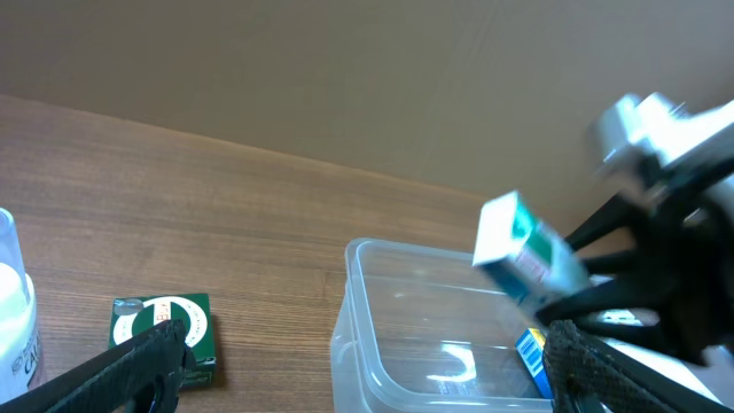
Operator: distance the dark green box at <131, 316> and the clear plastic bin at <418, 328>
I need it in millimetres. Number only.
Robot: 235
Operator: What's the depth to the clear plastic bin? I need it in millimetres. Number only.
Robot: 352
